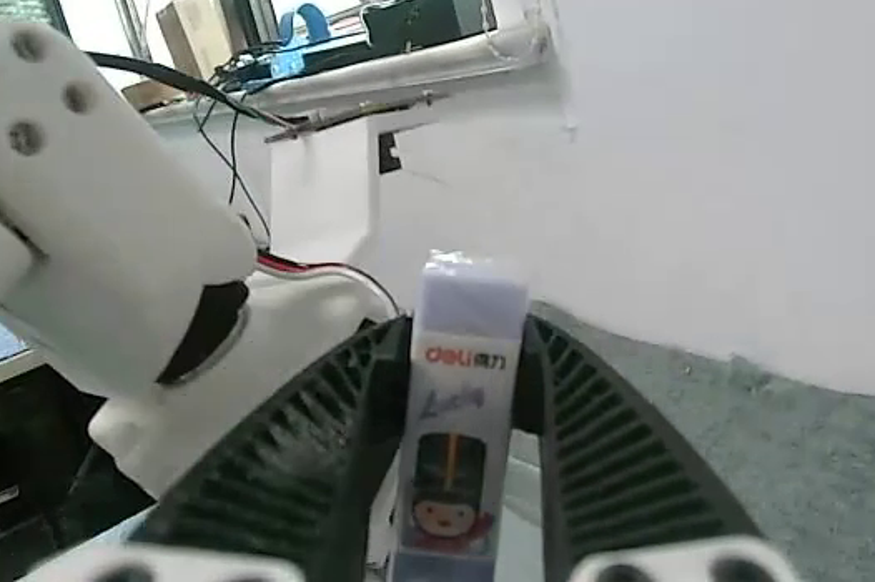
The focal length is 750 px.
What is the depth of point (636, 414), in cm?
10.0
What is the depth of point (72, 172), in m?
0.14
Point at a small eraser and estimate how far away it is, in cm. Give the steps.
Location: (454, 424)
Endpoints: (407, 415), (511, 428)
Size in pixels = √((511 - 407)² + (428 - 415)²) = 105 px
Actual size ≈ 1.7 cm
Depth = focal length · actual size / size in pixels = 750 · 1.7 / 105 = 12.1 cm
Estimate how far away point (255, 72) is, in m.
1.02
